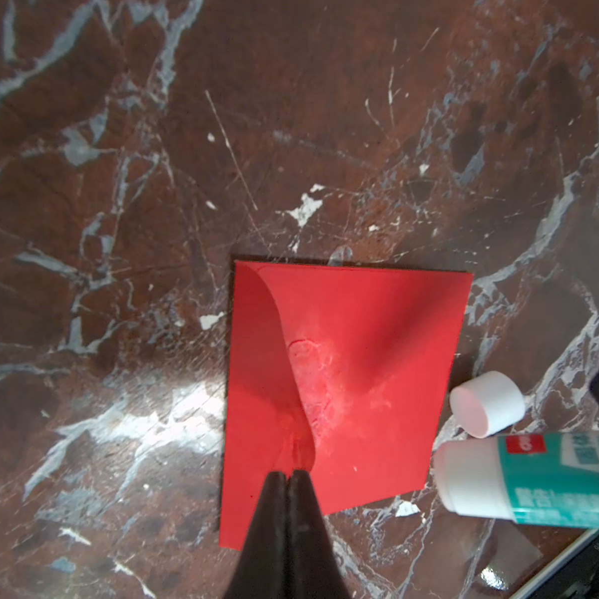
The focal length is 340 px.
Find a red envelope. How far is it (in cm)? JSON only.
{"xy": [371, 332], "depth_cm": 14.2}
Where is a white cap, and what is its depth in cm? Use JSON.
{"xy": [488, 402], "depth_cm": 15.3}
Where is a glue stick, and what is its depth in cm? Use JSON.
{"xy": [536, 479], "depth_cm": 9.4}
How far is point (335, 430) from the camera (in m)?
0.15
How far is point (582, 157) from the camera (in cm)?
16.3
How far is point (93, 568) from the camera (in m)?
0.12
